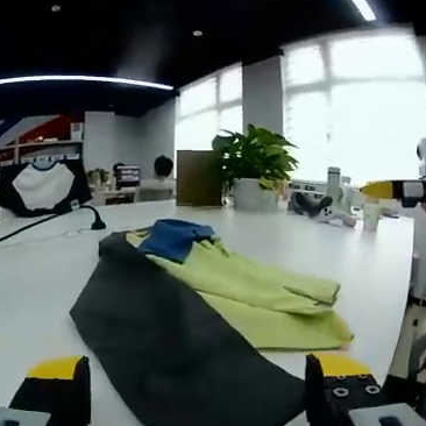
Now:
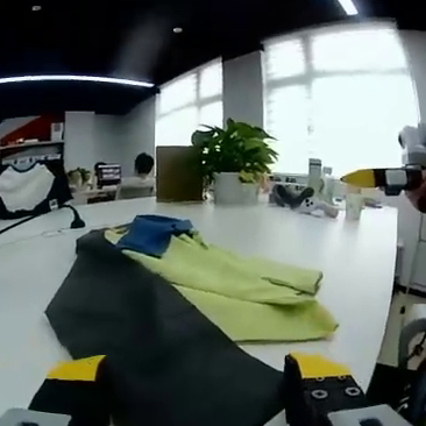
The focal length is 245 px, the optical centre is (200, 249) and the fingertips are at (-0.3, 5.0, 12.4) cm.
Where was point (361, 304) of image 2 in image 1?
[377, 313]
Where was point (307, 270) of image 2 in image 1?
[326, 281]
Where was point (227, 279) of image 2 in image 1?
[249, 288]
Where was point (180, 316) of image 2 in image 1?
[206, 323]
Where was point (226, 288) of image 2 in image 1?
[248, 296]
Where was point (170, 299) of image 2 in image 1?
[196, 306]
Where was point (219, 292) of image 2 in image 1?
[241, 300]
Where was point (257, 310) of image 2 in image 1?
[278, 318]
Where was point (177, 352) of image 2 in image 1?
[203, 358]
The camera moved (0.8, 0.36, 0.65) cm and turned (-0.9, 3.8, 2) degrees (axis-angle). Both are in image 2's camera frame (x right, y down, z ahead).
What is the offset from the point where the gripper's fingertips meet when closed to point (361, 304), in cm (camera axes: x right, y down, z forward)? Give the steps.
Match in image 1: (377, 313)
Lens distortion: too large to triangulate
Depth ≈ 19.3 cm
Right of the camera ≈ 15.3 cm
Down from the camera ≈ 5.2 cm
From the fingertips = (right, down, depth) - fingertips = (15.3, 5.2, 19.3) - (-0.3, 5.0, 12.4) = (15.6, 0.2, 6.9) cm
Is that point where the fingertips would close? no
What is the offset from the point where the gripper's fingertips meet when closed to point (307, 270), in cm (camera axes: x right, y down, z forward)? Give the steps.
Match in image 1: (326, 281)
Lens distortion: too large to triangulate
Depth ≈ 25.6 cm
Right of the camera ≈ 12.1 cm
Down from the camera ≈ 2.3 cm
From the fingertips = (right, down, depth) - fingertips = (12.1, 2.3, 25.6) - (-0.3, 5.0, 12.4) = (12.4, -2.7, 13.2) cm
Is that point where the fingertips would close? no
